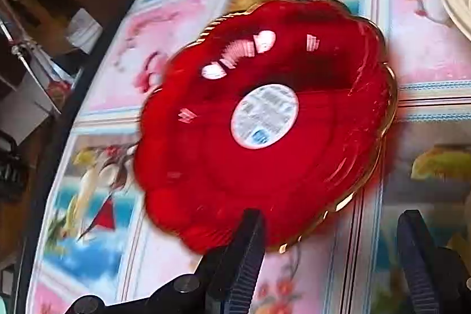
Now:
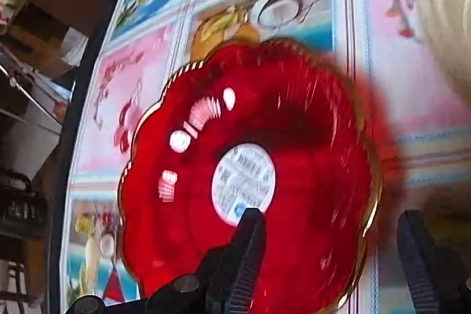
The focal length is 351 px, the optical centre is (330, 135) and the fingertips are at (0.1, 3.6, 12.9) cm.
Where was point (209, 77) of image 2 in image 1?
[251, 22]
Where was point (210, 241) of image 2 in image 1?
[223, 164]
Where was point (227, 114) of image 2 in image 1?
[259, 57]
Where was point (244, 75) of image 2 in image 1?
[285, 22]
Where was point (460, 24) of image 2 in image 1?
[467, 6]
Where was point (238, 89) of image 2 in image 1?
[278, 32]
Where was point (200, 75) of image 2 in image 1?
[242, 20]
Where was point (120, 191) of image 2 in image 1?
[140, 116]
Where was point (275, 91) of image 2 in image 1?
[311, 37]
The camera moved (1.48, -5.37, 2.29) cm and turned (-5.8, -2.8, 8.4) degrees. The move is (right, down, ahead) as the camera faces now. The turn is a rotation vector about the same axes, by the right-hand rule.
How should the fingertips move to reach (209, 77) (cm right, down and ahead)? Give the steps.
In image 1: (251, 22)
Lens distortion: small
With the camera's turn undone = (251, 22) rotated by (5.8, 2.8, -8.4) degrees = (248, -5)
Shift in y = -5 - 77 = -82 px
Pixels from centre = -5 - 135 = -140 px
Depth = (focal length * move down - pixels from centre * move ahead) / shift = (351 * (-5.37) - (-140) * 2.29) / (-82) = (-1884.87 - (-320.6)) / (-82) = -1564.27 / (-82) = 19.1 cm
Right of the camera ~ -6.9 cm
Down from the camera ~ -3.3 cm
From the fingertips = (right, down, depth) - fingertips = (-6.9, -3.3, 19.1) - (0.1, 3.6, 12.9) = (-7.0, -6.9, 6.2) cm
Is that point where the fingertips would close? no
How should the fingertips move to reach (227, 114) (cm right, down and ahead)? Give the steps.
In image 1: (259, 57)
Lens distortion: small
With the camera's turn undone = (259, 57) rotated by (5.8, 2.8, -8.4) degrees = (262, 30)
Shift in y = 30 - 114 = -84 px
Pixels from centre = 30 - 135 = -105 px
Depth = (focal length * move down - pixels from centre * move ahead) / shift = (351 * (-5.37) - (-105) * 2.29) / (-84) = (-1884.87 - (-240.45)) / (-84) = -1644.42 / (-84) = 19.6 cm
Right of the camera ~ -5.9 cm
Down from the camera ~ -1.2 cm
From the fingertips = (right, down, depth) - fingertips = (-5.9, -1.2, 19.6) - (0.1, 3.6, 12.9) = (-6.0, -4.8, 6.7) cm
Is that point where the fingertips would close? no
